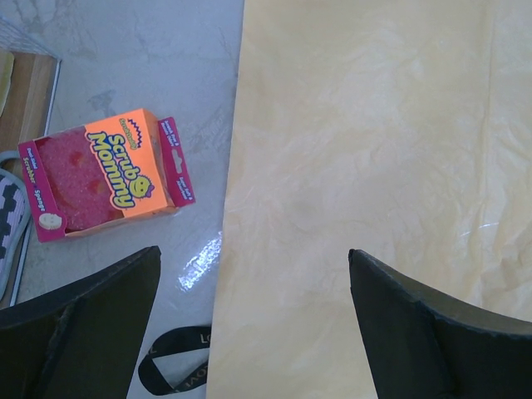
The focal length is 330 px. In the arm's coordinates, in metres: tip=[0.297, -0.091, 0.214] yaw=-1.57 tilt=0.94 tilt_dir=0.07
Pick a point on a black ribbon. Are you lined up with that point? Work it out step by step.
Black ribbon: at (181, 340)
Spot straight below the gripper: (276, 243)
Error right in the picture ~ -0.100 m
Error up in the picture ~ -0.103 m
Picture right, in the arm's axes = (cos(yaw), sin(yaw)) = (cos(-1.57), sin(-1.57)) = (0.001, -1.000)
Picture up, in the arm's axes = (-sin(yaw), cos(yaw)) = (1.000, 0.001)
Move = error right * picture right + error up * picture up = -0.100 * (0.001, -1.000) + (-0.103) * (1.000, 0.001) = (-0.103, 0.100) m
Goal = tip + move = (0.297, -0.091) + (-0.103, 0.100) = (0.194, 0.009) m
Length of the move = sqrt((-0.103)**2 + 0.100**2) = 0.144 m
Lined up (within 0.02 m)? 0.144 >= 0.02, so no
